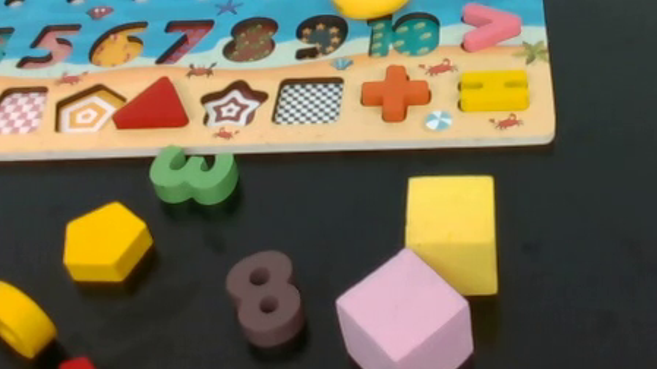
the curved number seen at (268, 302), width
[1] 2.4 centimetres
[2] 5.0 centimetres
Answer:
1
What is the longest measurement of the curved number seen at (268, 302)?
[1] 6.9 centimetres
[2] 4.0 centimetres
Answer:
2
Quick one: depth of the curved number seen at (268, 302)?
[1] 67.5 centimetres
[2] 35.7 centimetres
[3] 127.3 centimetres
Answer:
2
